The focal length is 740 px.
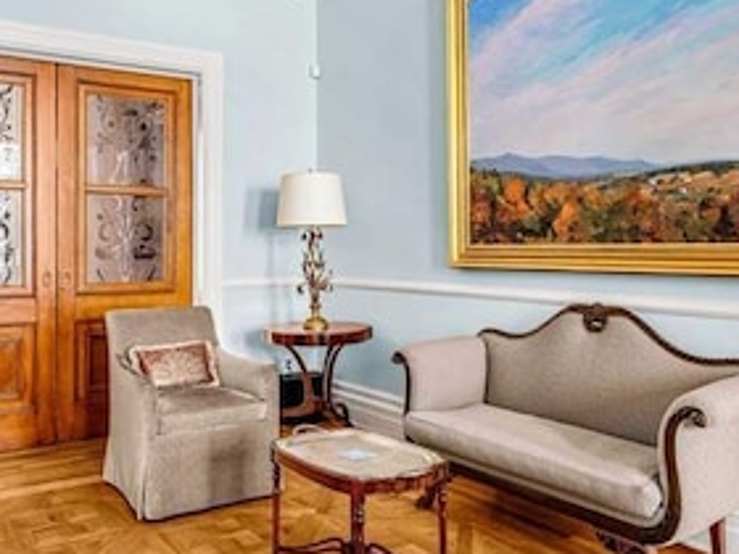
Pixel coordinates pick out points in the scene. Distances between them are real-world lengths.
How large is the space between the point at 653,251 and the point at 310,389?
2005 mm

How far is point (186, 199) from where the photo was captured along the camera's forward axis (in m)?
4.57

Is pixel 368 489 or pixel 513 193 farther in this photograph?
pixel 513 193

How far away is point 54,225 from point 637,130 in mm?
3070

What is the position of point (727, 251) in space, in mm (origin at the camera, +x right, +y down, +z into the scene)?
(1276, -94, 2810)

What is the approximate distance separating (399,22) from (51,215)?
7.51 ft

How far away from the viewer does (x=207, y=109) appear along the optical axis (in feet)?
14.9

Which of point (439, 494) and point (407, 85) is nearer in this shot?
point (439, 494)

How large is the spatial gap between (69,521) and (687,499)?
234cm

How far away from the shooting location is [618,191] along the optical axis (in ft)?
10.4

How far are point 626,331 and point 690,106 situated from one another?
0.89 m

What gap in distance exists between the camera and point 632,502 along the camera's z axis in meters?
2.44

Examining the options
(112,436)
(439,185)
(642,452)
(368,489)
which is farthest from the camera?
(439,185)

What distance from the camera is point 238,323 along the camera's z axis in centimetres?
473

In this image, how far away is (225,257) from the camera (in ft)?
15.3

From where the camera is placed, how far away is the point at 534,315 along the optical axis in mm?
3538

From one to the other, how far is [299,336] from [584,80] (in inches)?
74.7

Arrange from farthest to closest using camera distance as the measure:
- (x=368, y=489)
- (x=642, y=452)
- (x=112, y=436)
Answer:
(x=112, y=436) > (x=642, y=452) > (x=368, y=489)

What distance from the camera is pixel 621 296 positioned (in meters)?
3.20

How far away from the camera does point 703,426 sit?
2.39 metres

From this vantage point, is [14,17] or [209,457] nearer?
[209,457]

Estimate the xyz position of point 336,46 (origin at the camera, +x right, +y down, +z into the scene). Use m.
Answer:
(-0.23, -1.50, 4.78)

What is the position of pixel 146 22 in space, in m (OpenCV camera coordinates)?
(-1.34, -1.51, 4.27)
